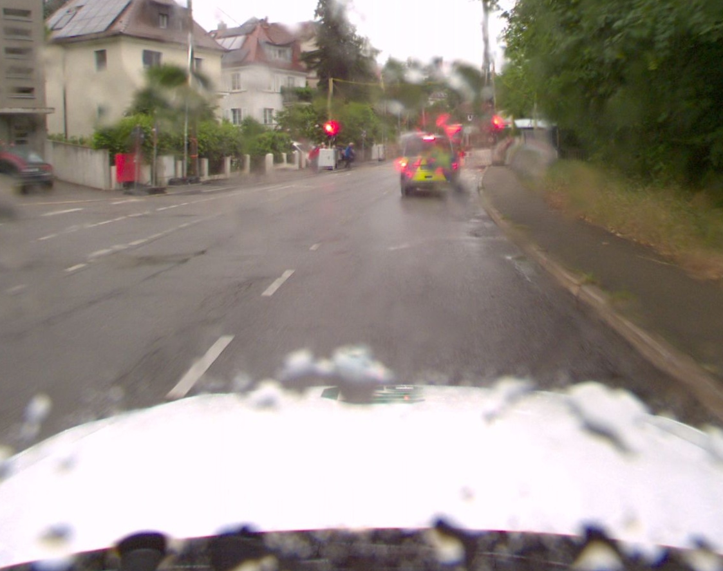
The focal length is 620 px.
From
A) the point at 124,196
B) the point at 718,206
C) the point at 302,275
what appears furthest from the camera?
the point at 124,196

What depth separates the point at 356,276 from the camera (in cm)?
757

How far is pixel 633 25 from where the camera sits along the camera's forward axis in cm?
678

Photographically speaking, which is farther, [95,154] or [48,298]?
[95,154]

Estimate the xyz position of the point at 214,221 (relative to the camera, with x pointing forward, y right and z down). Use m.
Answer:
(13.16, -3.10, -1.35)

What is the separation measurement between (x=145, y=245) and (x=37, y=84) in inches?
796

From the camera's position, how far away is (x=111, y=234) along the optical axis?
1159 centimetres

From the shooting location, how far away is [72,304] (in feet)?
22.1

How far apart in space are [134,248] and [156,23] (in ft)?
102

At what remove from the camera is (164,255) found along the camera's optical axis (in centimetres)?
954

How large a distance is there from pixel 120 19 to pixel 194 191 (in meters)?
19.4

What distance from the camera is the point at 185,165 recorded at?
24426 mm

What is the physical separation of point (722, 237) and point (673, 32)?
272cm

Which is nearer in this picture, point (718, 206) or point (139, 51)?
point (718, 206)

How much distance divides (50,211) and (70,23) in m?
26.9

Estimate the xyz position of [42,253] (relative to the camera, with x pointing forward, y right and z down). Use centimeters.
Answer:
(976, -492, -51)

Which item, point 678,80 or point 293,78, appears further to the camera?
point 293,78

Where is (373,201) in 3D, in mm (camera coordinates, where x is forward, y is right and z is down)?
(18112, 332, -2433)

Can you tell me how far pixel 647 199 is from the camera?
32.4 feet

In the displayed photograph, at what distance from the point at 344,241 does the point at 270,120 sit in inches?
1844

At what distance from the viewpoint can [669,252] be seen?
7738 mm

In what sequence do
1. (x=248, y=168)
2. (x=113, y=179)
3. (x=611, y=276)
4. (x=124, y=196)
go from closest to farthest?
(x=611, y=276) → (x=124, y=196) → (x=113, y=179) → (x=248, y=168)

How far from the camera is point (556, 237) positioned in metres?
9.58
